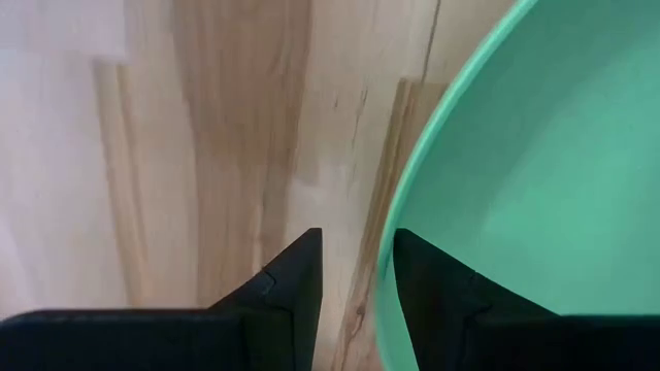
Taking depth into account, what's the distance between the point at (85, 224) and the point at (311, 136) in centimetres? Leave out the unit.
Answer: 10
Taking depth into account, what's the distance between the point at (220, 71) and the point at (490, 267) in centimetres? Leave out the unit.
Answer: 14
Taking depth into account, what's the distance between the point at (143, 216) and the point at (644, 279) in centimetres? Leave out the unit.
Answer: 22
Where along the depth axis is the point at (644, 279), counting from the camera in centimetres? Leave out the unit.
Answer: 16
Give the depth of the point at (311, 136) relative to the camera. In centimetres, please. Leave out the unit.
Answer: 12
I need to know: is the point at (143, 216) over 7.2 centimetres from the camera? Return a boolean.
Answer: true
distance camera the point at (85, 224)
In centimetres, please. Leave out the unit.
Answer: 13
